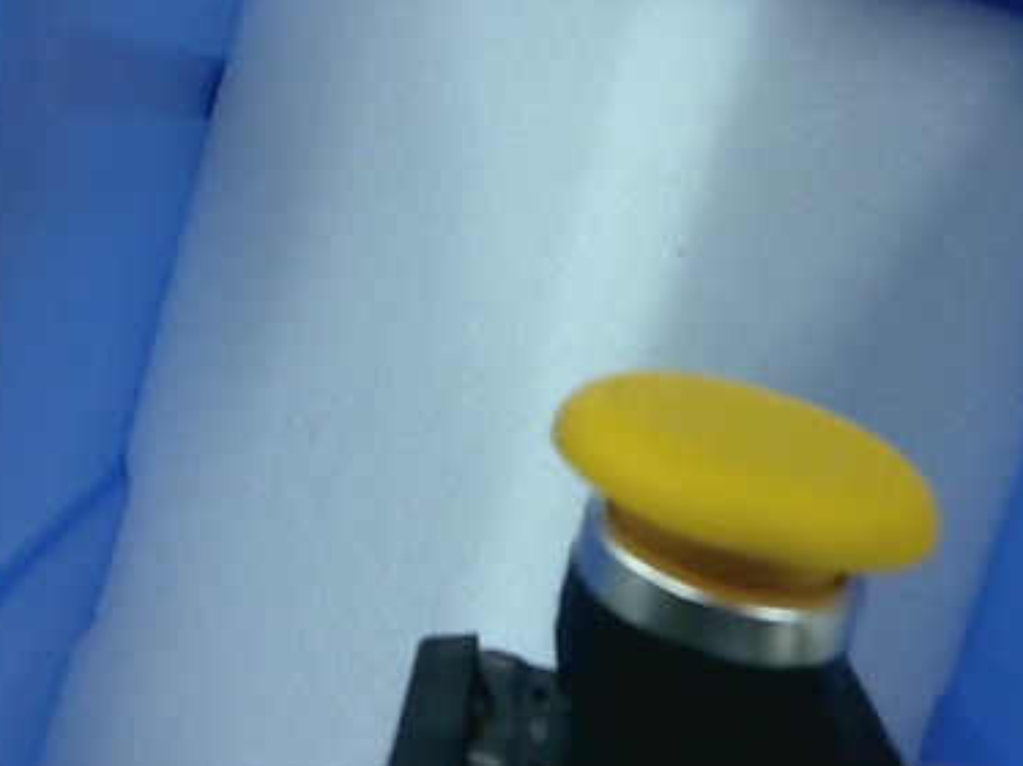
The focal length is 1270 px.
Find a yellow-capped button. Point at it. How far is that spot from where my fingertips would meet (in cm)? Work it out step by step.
Where the fingertips would meet: at (627, 715), depth ≈ 16.0 cm
Yellow-capped button: at (745, 502), depth ≈ 13.1 cm
Forward = object depth − fingertip depth = 13.1 − 16.0 = -2.9 cm
Right of the fingertips ≈ 1.0 cm
Down from the fingertips ≈ -3.2 cm
Straight-line distance = √(forward² + right² + down²) = √((-2.9)² + 1.0² + (-3.2)²) = 4.4 cm
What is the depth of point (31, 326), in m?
0.176
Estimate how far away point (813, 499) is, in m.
0.132
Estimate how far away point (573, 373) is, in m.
0.255
